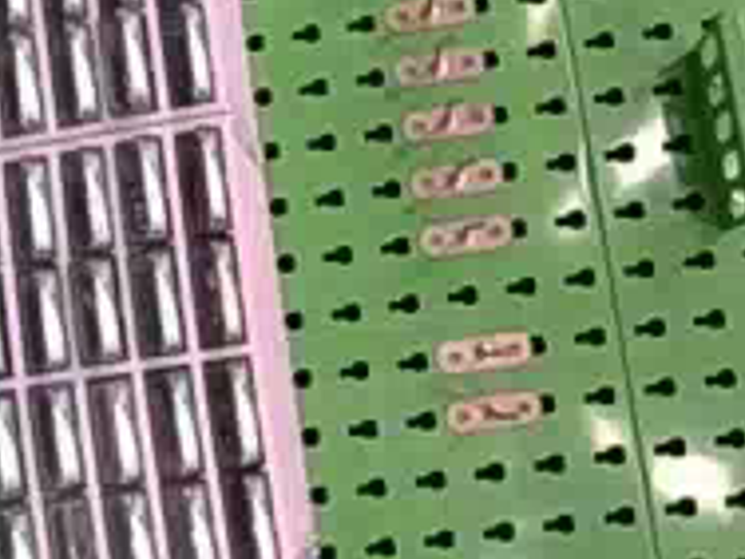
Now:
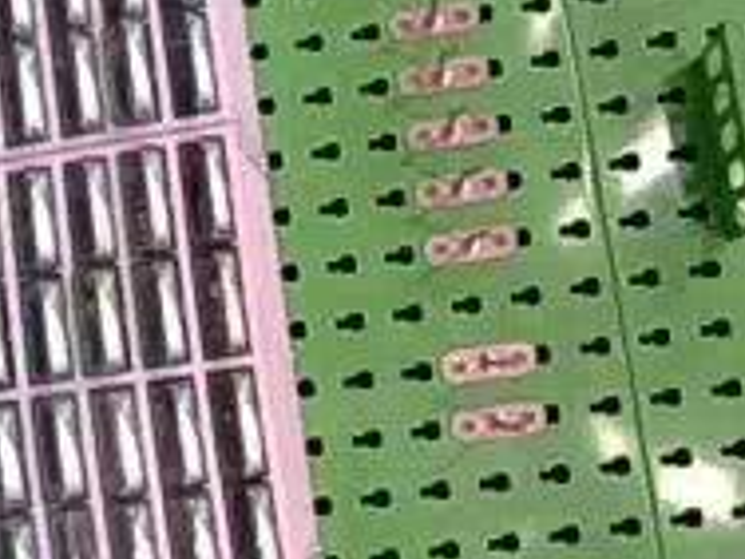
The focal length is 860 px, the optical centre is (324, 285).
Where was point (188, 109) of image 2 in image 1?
[184, 99]
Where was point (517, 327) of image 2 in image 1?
[512, 317]
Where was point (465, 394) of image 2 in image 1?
[461, 384]
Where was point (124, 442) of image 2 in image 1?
[121, 432]
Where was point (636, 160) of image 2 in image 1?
[630, 151]
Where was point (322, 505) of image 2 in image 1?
[319, 495]
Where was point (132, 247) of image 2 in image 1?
[129, 237]
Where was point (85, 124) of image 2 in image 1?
[81, 115]
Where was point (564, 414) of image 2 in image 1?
[559, 404]
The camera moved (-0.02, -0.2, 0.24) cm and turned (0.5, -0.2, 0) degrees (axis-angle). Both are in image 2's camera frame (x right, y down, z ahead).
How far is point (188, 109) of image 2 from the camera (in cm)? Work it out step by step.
Match in image 1: (184, 99)
Lens distortion: small
Corrected for the turn = (184, 99) rotated by (-0.5, 0.2, 0) degrees = (187, 107)
Shift in y = 107 - 109 = -2 px, too small to triangulate
Depth by eye ~ 60.7 cm
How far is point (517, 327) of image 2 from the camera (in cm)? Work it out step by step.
Match in image 1: (512, 317)
Lens distortion: small
Corrected for the turn = (512, 317) rotated by (-0.5, 0.2, 0) degrees = (515, 325)
Shift in x = 515 - 517 = -2 px, too small to triangulate
Depth by eye ~ 72.4 cm
